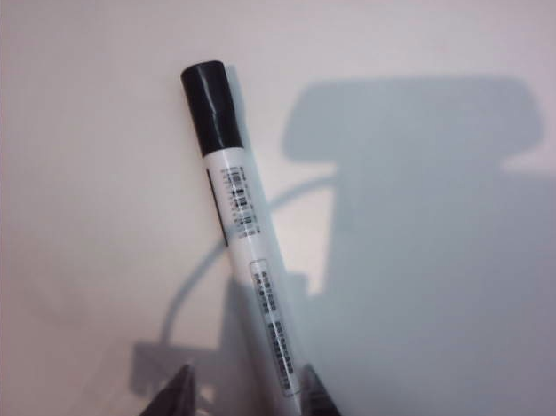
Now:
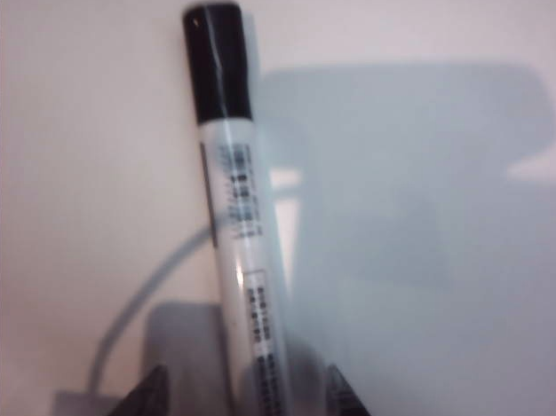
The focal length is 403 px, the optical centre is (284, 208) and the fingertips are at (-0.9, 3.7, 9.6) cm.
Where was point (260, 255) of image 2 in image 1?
[261, 248]
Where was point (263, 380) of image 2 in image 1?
[274, 340]
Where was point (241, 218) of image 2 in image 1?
[243, 222]
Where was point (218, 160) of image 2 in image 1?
[221, 180]
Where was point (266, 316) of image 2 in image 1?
[271, 293]
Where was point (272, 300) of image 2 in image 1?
[274, 281]
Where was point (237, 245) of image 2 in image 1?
[243, 241]
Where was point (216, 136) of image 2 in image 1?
[217, 163]
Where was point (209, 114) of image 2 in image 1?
[210, 148]
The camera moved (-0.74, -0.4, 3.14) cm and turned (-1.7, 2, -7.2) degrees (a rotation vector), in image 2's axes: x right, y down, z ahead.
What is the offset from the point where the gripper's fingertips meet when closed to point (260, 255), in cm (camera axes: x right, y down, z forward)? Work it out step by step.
In image 1: (261, 248)
Lens distortion: small
With the camera's turn undone = (261, 248) rotated by (1.7, -2, 7.2) degrees = (243, 232)
Shift in y = 232 - 255 = -23 px
Pixels from centre = 232 - 208 = 24 px
Depth = (focal length × move down - pixels from centre × move ahead) / shift = (403 × (-0.4) - 24 × 3.14) / (-23) = (-161.2 - 75.36) / (-23) = -236.56 / (-23) = 10.3 cm
Right of the camera = (x - centre x) × depth / focal length = (260 - 284) × 10.3 / 403 = -0.6 cm
Down from the camera = (y - centre y) × depth / focal length = (255 - 208) × 10.3 / 403 = 1.2 cm
Offset = (right, down, depth) - fingertips = (-0.6, 1.2, 10.3) - (-0.9, 3.7, 9.6) = (0.3, -2.5, 0.7) cm
Is that point where the fingertips would close? no
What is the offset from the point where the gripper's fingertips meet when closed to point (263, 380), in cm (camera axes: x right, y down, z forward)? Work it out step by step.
In image 1: (274, 340)
Lens distortion: small
With the camera's turn undone = (274, 340) rotated by (1.7, -2, 7.2) degrees = (244, 324)
Shift in y = 324 - 380 = -56 px
Pixels from centre = 324 - 208 = 116 px
Depth = (focal length × move down - pixels from centre × move ahead) / shift = (403 × (-0.4) - 116 × 3.14) / (-56) = (-161.2 - 364.24) / (-56) = -525.44 / (-56) = 9.4 cm
Right of the camera = (x - centre x) × depth / focal length = (263 - 284) × 9.4 / 403 = -0.5 cm
Down from the camera = (y - centre y) × depth / focal length = (380 - 208) × 9.4 / 403 = 4.0 cm
Offset = (right, down, depth) - fingertips = (-0.5, 4.0, 9.4) - (-0.9, 3.7, 9.6) = (0.4, 0.3, -0.2) cm
Is that point where the fingertips would close? yes
